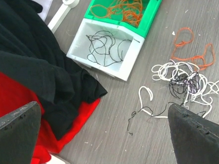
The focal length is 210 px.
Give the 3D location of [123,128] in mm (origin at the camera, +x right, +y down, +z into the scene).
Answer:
(35, 119, 542)

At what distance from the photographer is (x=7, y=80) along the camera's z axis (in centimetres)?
51.6

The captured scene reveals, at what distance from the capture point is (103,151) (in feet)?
1.81

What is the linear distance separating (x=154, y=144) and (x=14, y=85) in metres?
0.37

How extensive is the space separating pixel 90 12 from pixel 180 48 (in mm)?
268

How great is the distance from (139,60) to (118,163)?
0.27 m

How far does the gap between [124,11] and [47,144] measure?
1.420ft

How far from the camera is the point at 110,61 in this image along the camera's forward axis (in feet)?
1.98

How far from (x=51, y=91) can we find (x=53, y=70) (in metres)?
0.04

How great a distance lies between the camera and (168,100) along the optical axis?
504 mm

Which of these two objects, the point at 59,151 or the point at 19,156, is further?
the point at 59,151

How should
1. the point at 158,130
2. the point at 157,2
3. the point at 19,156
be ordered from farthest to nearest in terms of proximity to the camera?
1. the point at 157,2
2. the point at 158,130
3. the point at 19,156

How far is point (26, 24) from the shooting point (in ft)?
1.91

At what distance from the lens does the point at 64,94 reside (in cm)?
40.1

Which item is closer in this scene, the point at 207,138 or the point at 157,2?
the point at 207,138

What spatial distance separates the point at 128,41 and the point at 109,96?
0.16 m

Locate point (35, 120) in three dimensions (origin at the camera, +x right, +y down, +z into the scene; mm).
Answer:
(-47, 25, 136)

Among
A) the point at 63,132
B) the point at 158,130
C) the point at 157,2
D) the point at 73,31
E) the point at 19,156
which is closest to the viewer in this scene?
the point at 19,156

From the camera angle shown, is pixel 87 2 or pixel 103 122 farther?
pixel 87 2

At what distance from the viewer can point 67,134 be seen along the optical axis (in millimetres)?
604

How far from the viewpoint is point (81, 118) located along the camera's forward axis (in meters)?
0.60

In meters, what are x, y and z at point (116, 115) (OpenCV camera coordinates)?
(0.019, 0.087, 0.562)

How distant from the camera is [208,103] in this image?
0.45m
